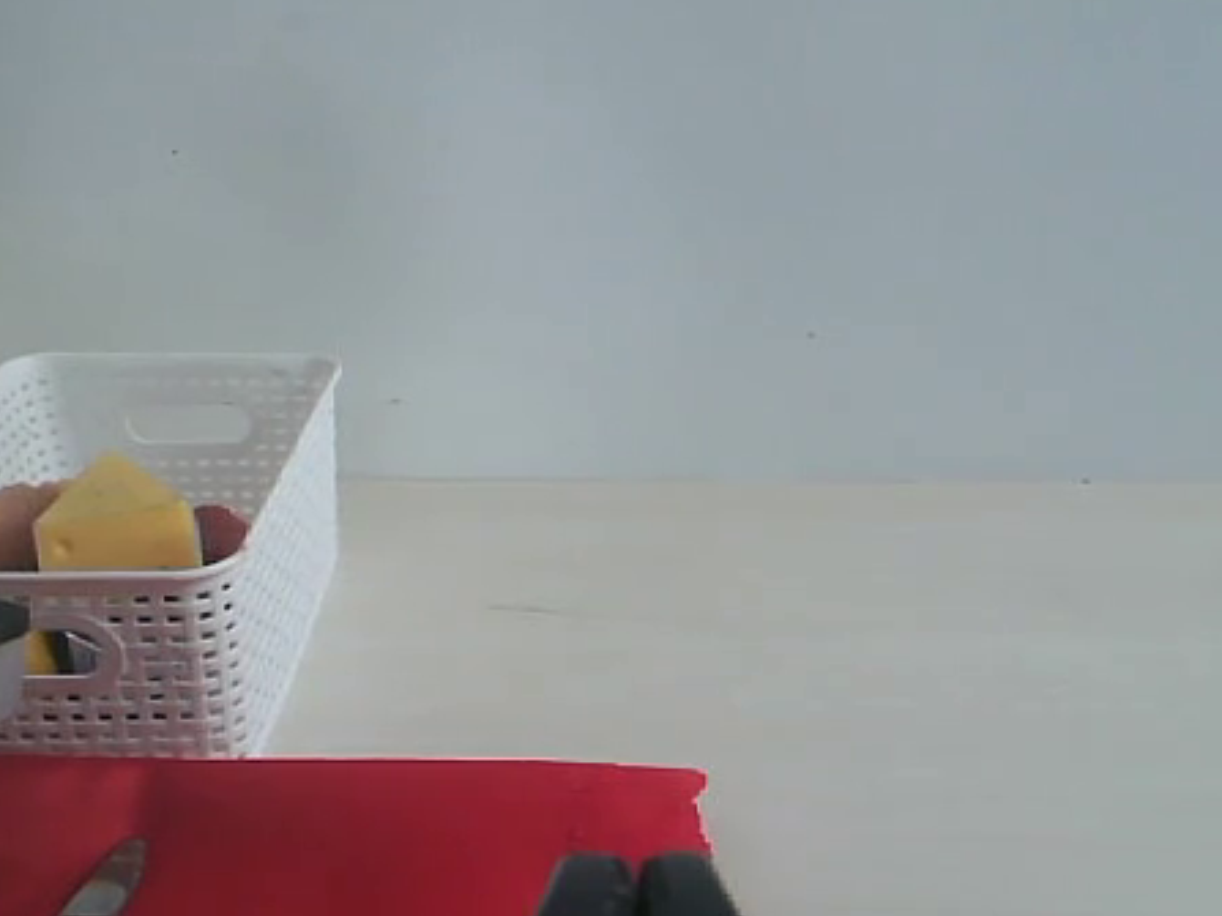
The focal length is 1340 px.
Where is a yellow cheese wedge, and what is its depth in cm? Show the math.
Position in the image: (118, 520)
Edges: (45, 512), (192, 512)
Span in pixels = 192 - 45 = 147 px
Real span ~ 4.9 cm
Distance from the camera = focal length * real span / span in pixels = 1340 * 4.9 / 147 = 44.7 cm
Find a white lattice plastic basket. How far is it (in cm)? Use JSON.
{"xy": [203, 643], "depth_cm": 43.6}
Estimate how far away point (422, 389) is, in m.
0.687
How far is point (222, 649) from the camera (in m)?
0.442
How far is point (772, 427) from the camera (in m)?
0.694
